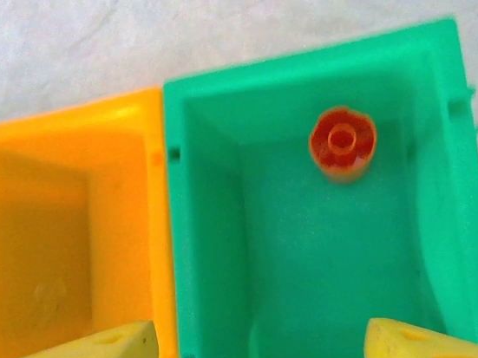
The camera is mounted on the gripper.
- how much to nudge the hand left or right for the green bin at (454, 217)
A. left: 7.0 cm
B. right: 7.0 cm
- B.
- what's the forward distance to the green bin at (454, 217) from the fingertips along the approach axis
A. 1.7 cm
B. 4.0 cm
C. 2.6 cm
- B.
